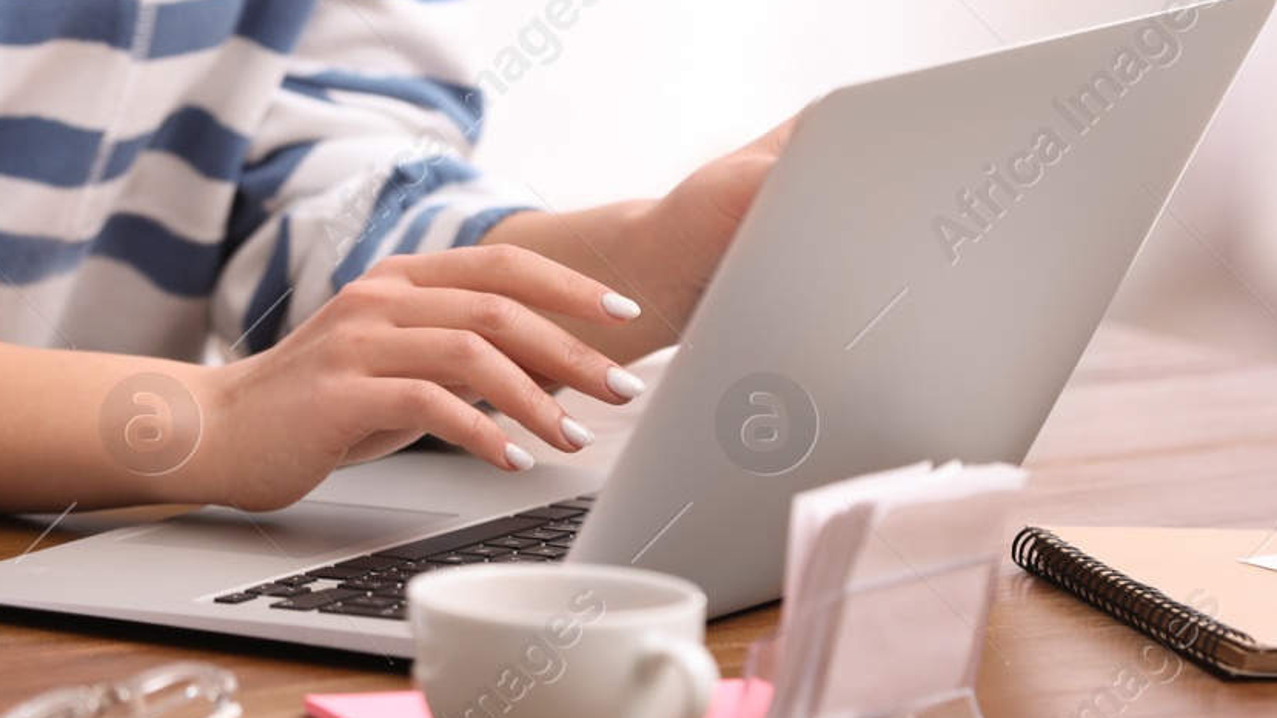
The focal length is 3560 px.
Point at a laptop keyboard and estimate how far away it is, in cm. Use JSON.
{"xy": [421, 556], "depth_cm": 113.3}
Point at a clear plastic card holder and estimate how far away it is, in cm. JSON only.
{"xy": [877, 643], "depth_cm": 92.5}
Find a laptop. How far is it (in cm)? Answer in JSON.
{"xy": [770, 367], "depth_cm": 98.2}
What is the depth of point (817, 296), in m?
0.974
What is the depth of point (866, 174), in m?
0.957
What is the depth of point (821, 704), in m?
0.914
